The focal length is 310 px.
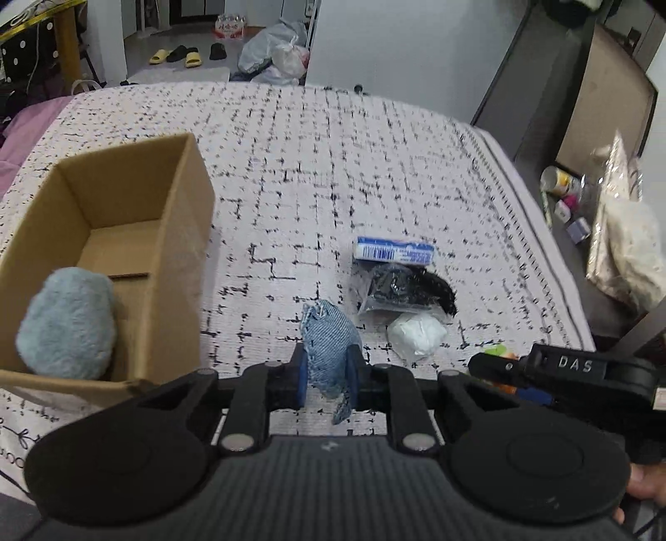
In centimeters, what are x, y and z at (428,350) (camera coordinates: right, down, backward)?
(8.4, 6.1, -24.7)

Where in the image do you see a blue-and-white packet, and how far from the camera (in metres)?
(393, 251), 0.272 metres

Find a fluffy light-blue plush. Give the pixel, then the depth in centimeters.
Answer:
[67, 325], 13.6 centimeters

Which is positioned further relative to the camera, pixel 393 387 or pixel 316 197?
pixel 316 197

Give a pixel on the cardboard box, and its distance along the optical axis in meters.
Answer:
(183, 233), 0.183 meters

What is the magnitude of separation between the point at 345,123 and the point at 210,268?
32.6 cm

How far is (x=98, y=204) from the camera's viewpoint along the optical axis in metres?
0.240

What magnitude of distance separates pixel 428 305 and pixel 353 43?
1.392 meters

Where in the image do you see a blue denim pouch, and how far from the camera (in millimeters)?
[329,346], 144 millimeters

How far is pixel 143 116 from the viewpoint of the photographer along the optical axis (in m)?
0.401

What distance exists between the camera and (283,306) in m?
0.264

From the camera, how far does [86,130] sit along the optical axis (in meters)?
0.366

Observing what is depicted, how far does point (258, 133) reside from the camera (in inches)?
15.97

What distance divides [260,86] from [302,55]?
1.021 m

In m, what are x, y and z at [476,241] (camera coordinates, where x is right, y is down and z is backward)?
(0.190, -0.047, -0.365)

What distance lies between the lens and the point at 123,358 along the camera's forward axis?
203 mm

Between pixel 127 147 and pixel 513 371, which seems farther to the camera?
pixel 127 147

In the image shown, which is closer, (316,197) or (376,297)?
(376,297)

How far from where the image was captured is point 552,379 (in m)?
0.134

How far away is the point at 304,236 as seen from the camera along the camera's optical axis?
0.314 meters

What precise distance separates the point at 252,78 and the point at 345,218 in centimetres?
147.9

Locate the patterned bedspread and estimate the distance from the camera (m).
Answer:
[333,167], 0.385 m
